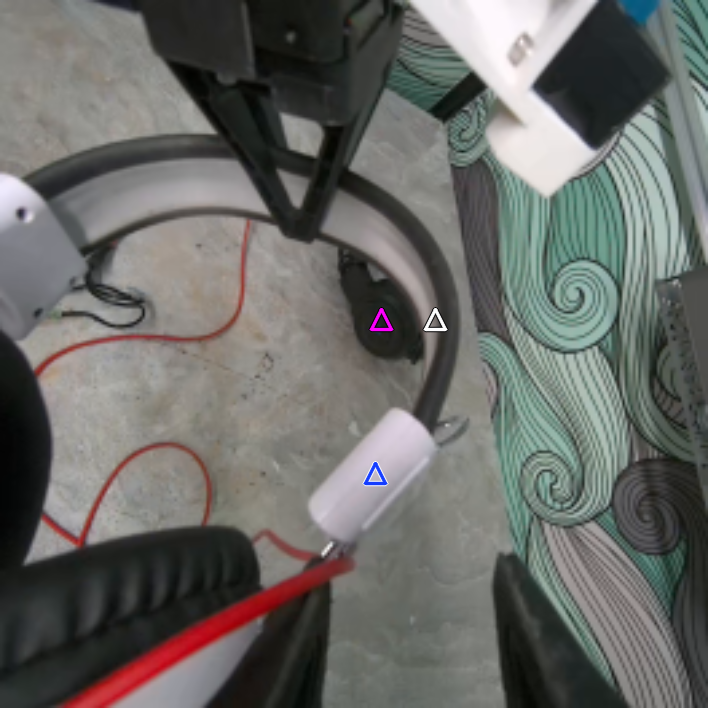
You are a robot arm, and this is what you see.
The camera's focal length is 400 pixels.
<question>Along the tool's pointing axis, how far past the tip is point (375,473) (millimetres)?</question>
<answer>19</answer>
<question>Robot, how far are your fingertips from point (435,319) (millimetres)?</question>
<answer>78</answer>
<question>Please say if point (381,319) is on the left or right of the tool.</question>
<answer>left</answer>
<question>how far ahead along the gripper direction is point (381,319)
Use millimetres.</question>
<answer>407</answer>
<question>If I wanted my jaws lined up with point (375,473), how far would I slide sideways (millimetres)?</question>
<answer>8 left</answer>
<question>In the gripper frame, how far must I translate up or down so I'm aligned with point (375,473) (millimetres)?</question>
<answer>12 up</answer>
